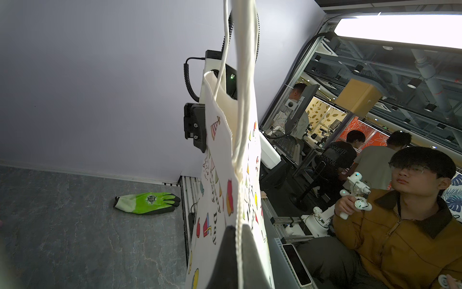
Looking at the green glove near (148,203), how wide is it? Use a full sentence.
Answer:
The width of the green glove near (148,203) is 7.9 centimetres.
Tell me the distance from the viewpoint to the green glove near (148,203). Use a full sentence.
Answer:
The green glove near (148,203) appears at a camera distance of 64.2 centimetres.
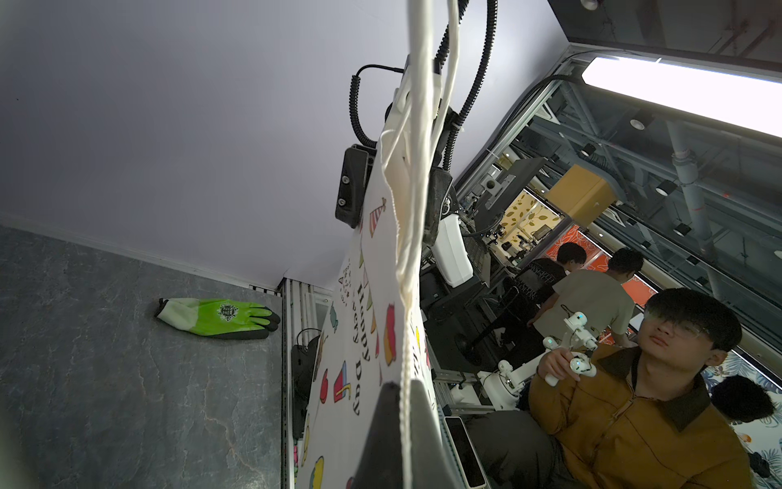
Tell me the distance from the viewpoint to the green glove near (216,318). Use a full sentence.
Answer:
The green glove near (216,318) appears at a camera distance of 58.4 centimetres.
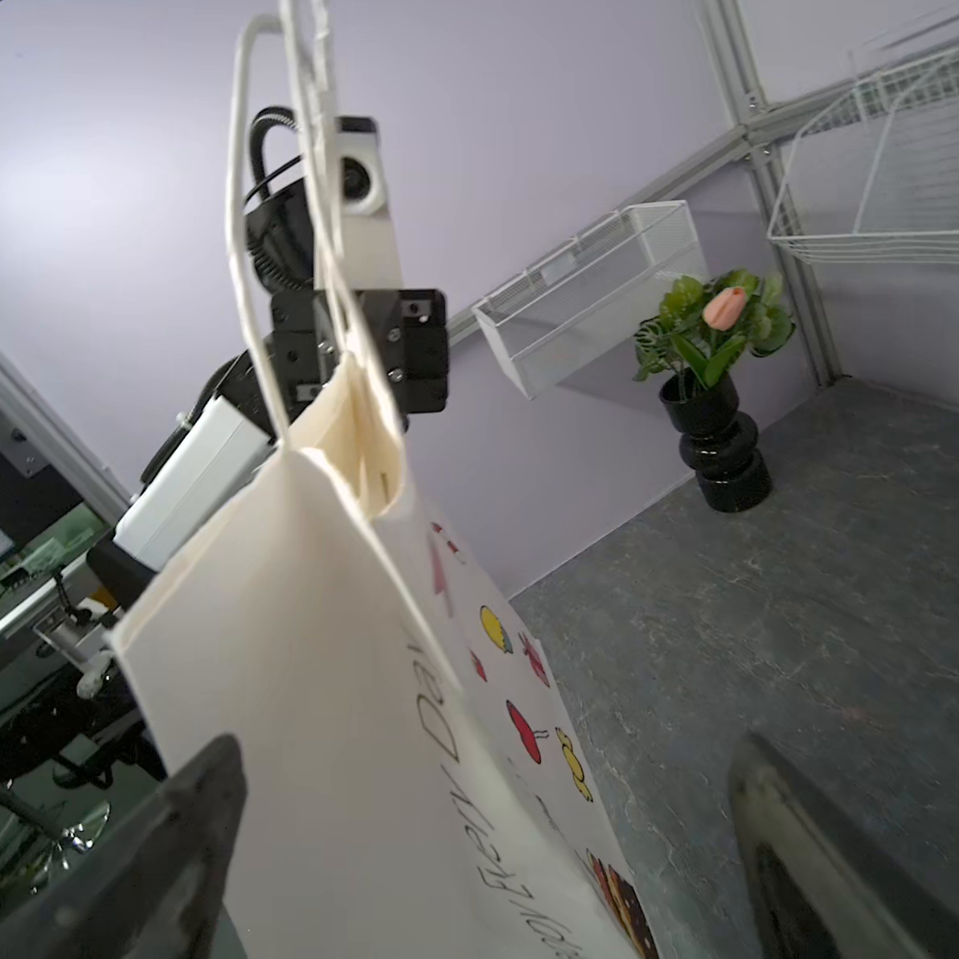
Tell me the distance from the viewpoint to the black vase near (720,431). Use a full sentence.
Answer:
The black vase near (720,431) appears at a camera distance of 70.4 centimetres.
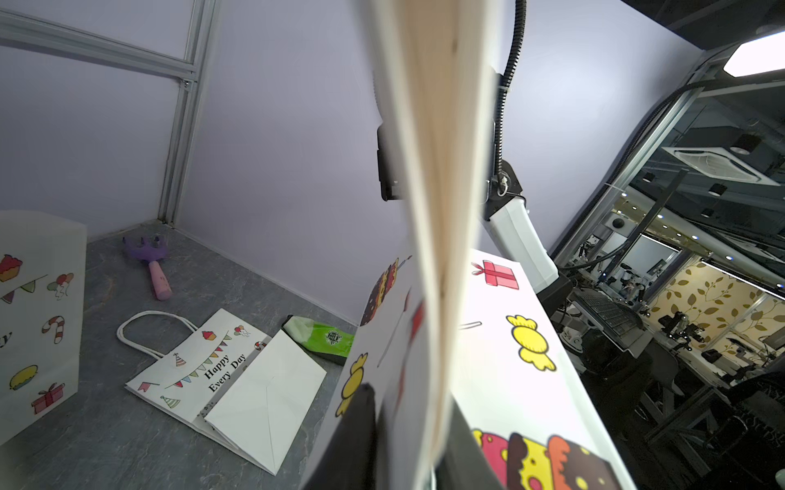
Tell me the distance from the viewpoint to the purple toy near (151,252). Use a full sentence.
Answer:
The purple toy near (151,252) appears at a camera distance of 63.6 centimetres.
